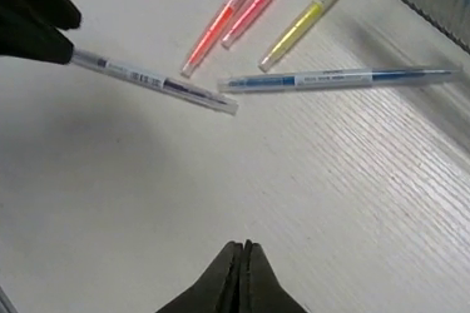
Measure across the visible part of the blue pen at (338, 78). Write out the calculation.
True size ≈ 15.2 cm
Endpoints: (218, 84), (458, 74)
Size in the image = √((458 - 218)² + (84 - 74)²) = 240 px
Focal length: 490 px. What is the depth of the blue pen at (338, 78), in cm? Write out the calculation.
Depth = focal length × true size / size in the image = 490 × 15.2 / 240 = 31.0 cm
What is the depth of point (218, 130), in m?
0.327
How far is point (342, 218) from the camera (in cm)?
29.9
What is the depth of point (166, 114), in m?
0.338
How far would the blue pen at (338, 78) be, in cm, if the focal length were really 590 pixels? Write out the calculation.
Depth = focal length × true size / size in the image = 590 × 15.2 / 240 = 37.4 cm
